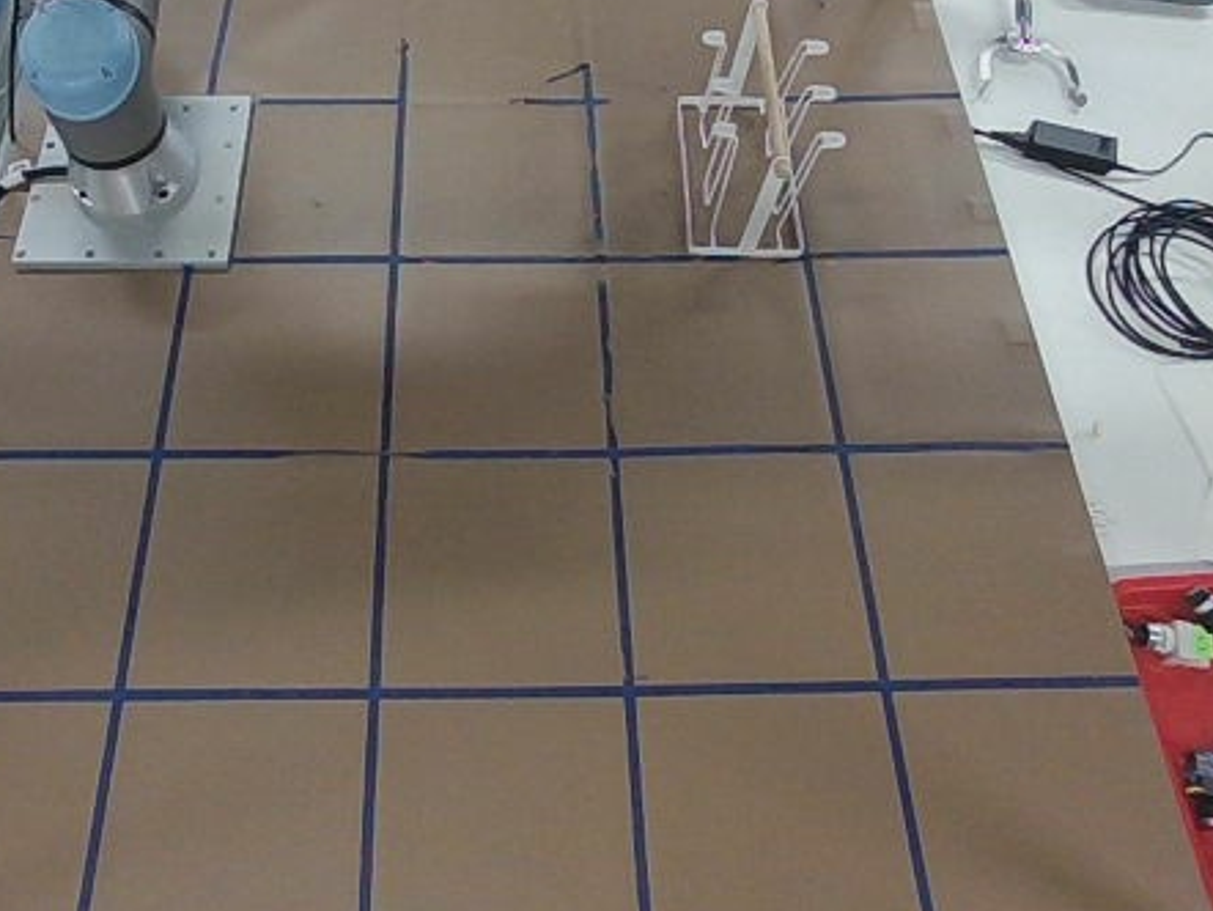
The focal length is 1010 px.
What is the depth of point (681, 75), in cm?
131.0
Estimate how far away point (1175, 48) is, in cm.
143.8
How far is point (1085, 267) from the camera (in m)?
1.25
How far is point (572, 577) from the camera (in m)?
1.00
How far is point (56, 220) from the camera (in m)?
1.19
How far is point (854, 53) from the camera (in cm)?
133.4
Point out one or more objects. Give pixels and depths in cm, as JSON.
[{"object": "coiled black cable", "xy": [1181, 275], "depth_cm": 123.9}, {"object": "metal grabber tool", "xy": [1025, 39], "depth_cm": 143.2}, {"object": "black power adapter", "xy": [1049, 138], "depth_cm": 133.1}, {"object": "white wire cup rack", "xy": [750, 152], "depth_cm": 123.7}]
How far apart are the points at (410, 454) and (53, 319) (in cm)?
44.1
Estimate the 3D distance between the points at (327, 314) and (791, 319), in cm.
52.2
